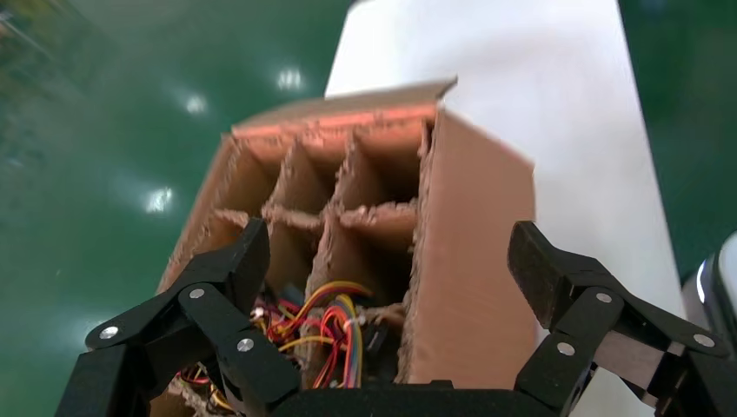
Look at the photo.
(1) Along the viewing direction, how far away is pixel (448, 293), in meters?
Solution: Estimated at 0.268 meters.
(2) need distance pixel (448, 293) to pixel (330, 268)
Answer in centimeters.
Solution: ~10.6 centimeters
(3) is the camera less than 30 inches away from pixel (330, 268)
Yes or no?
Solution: Yes
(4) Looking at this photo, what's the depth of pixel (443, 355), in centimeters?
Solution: The depth is 25.0 centimeters.
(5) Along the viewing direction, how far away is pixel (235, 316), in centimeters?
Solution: Close to 9.6 centimeters.
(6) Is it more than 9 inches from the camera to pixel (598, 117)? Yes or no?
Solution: Yes
